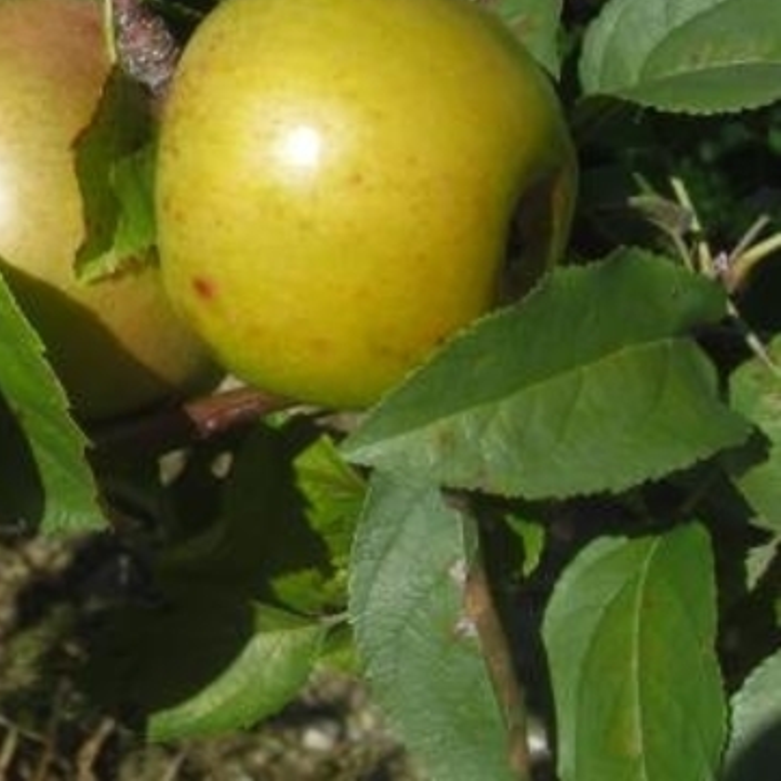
Camera-to-green leaf at (563, 390) range? (in centimeters) No need to be exact.
53 cm
Camera-to-point at (100, 308) range? (in centimeters) No need to be exact.
56 cm
Camera-to-point at (146, 297) range? (in centimeters) No need to be exact.
57 cm
Camera-to-point at (221, 72) range? (in centimeters) No need to be exact.
53 cm
Camera-to-point at (234, 141) range? (in centimeters) No need to be exact.
52 cm
Estimate how far the green leaf at (563, 390) lies from the point at (221, 72) in the physical scene. (in centimeters) No need to be exact.
7 cm
